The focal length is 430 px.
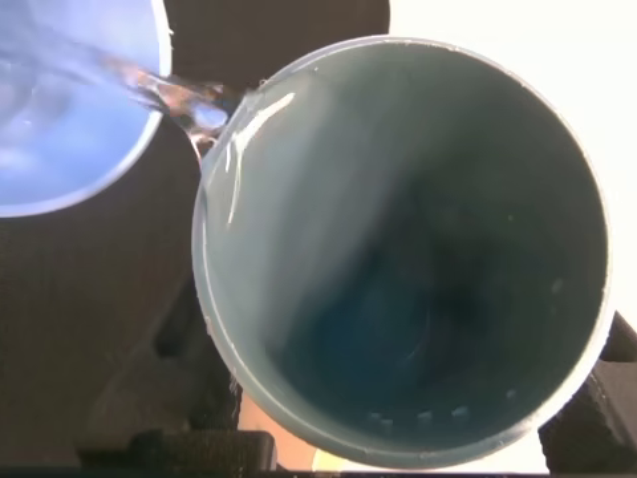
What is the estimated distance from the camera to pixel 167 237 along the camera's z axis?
0.897 ft

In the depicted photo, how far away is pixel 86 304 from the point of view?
0.238 meters

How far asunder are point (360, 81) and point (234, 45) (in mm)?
224

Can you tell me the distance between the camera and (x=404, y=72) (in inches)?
3.19

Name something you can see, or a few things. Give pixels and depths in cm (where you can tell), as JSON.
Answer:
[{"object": "pale blue cup", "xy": [19, 101], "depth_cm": 15.1}, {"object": "water", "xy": [183, 105]}]

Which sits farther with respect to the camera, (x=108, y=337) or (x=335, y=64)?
(x=108, y=337)

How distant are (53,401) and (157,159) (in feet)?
0.464

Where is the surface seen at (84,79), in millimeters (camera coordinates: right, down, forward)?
(-74, -51, 141)

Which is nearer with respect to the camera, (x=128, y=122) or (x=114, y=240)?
(x=128, y=122)

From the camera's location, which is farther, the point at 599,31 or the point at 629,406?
the point at 599,31

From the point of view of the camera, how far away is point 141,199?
0.819 feet

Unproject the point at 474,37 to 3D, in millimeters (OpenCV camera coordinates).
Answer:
(160, -206, 431)

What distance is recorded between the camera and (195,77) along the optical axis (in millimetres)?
258

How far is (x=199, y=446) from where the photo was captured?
2.59 inches

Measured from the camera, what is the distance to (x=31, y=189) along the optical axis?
116 millimetres

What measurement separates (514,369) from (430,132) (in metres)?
0.052

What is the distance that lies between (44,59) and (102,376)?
0.602 feet

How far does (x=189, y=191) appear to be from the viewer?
278 mm
